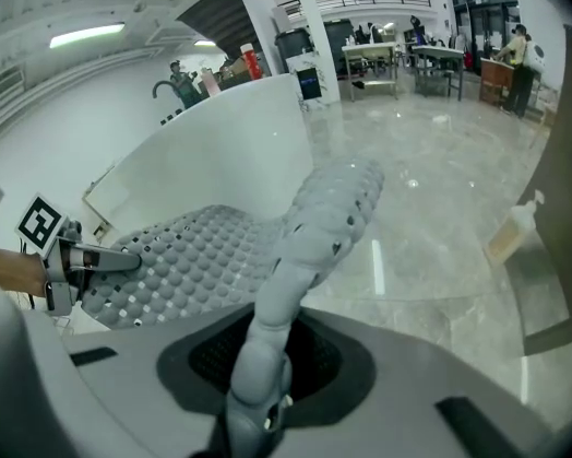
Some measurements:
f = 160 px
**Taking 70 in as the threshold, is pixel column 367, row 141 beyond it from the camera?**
no

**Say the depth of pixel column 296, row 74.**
From the viewpoint of this photo, pixel column 296, row 74 is 69.4 in away.

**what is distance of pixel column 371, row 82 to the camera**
The z-distance from the camera to pixel column 371, row 82 is 69.0 in.

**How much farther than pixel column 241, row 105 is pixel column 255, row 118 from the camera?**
Along the depth axis, pixel column 255, row 118 lies beyond pixel column 241, row 105 by 2.3 in.

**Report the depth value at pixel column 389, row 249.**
The camera's distance to pixel column 389, row 249 comes out to 21.9 in.

